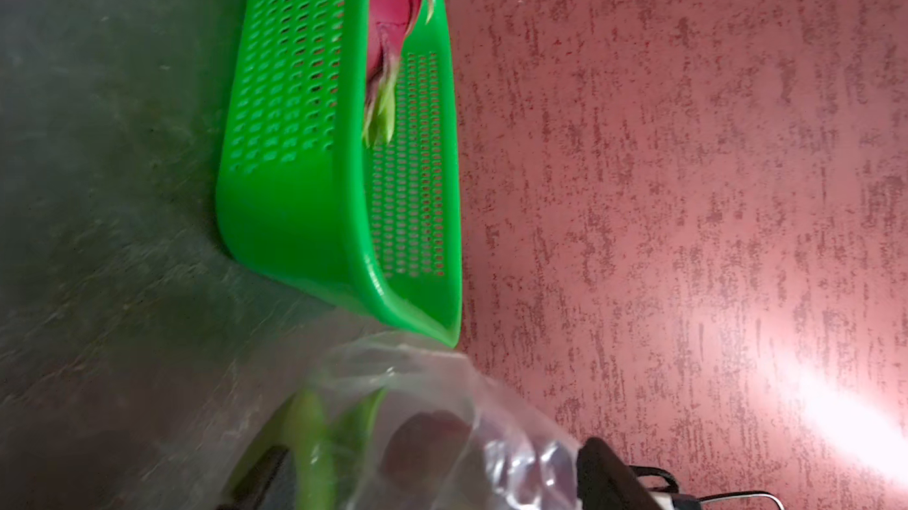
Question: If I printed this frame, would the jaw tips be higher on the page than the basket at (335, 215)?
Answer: nope

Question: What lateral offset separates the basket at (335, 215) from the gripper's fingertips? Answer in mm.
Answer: left by 43 millimeters

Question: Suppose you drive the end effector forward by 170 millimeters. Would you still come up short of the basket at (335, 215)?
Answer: nope

